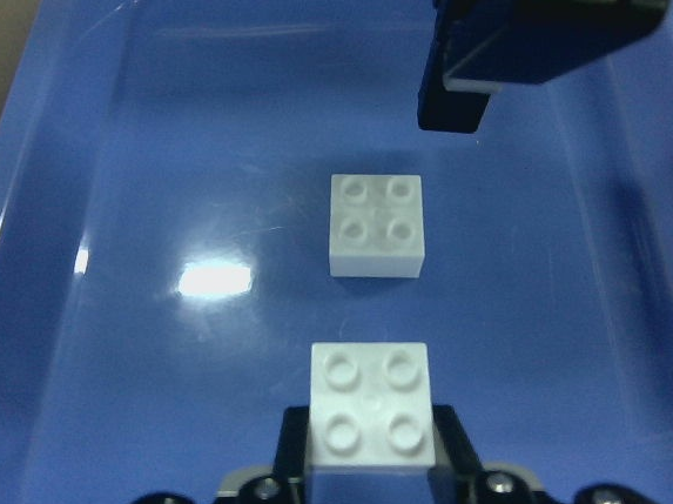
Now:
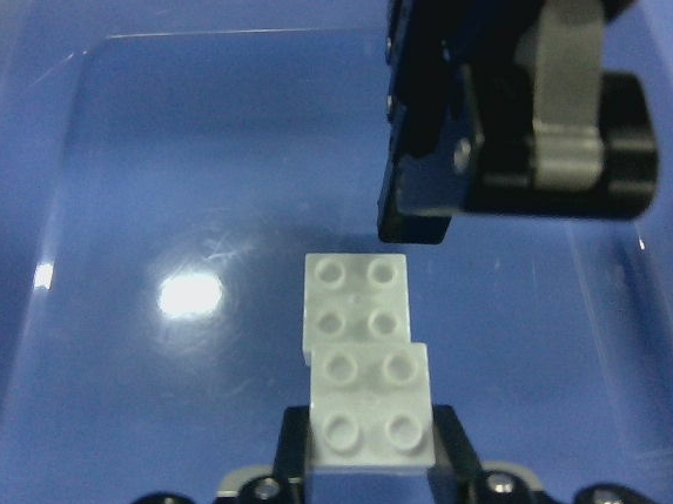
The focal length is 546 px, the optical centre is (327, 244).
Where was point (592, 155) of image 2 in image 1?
moved
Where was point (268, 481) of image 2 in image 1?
on the gripper
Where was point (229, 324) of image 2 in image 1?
[262, 240]
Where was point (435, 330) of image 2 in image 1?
[446, 249]
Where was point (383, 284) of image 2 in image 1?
[401, 199]
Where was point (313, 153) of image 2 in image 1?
[339, 96]
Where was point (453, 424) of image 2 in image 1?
on the gripper
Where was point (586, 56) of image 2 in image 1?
moved
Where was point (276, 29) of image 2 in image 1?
out of view
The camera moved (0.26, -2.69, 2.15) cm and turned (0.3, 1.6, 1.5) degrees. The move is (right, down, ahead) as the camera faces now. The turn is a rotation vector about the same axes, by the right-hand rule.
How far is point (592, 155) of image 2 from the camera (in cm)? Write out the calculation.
Match in image 1: it moved, so can't triangulate
Depth ≈ 7.3 cm
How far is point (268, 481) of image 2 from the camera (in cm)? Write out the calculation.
Match in image 1: it moves with the camera, so can't triangulate
Depth ≈ 11.5 cm
